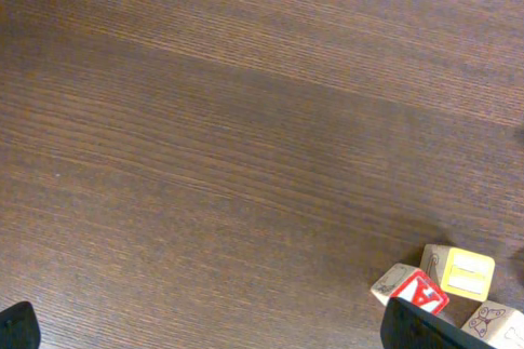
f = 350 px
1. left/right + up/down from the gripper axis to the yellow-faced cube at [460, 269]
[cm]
The alignment correction needed for the yellow-faced cube at [460, 269] in the tool frame is 17 cm to the right and 7 cm down.
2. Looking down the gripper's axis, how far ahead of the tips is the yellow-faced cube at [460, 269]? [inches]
Roughly 5 in.
